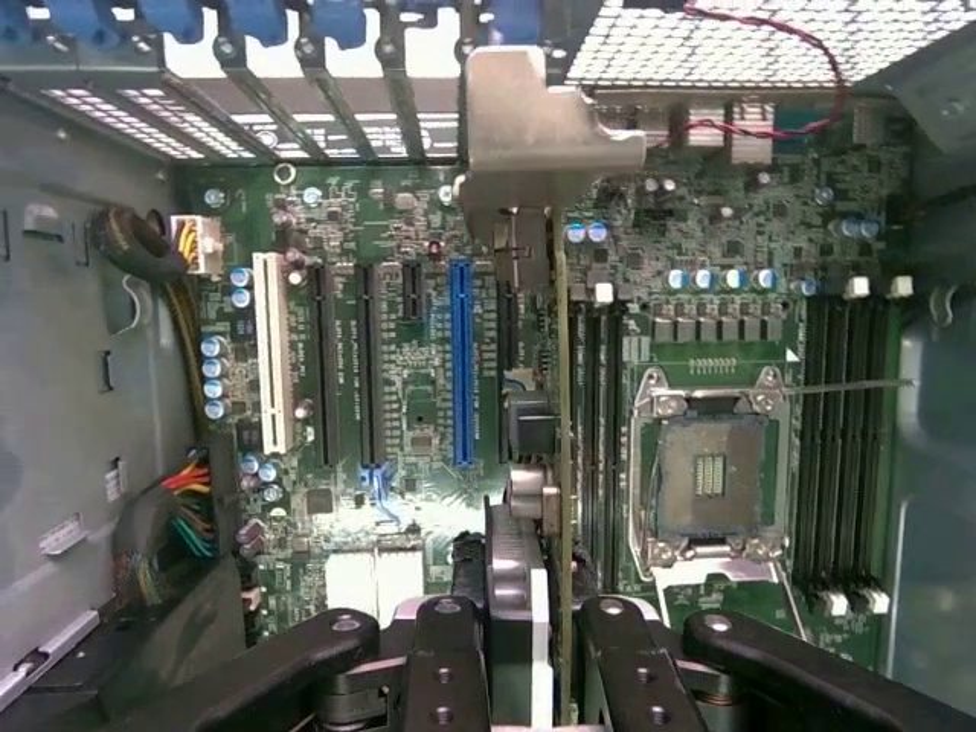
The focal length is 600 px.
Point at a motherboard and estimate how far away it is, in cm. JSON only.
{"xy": [374, 362], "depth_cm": 26.0}
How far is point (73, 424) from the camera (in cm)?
19.0
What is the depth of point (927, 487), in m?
0.268
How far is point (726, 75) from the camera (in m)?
0.215
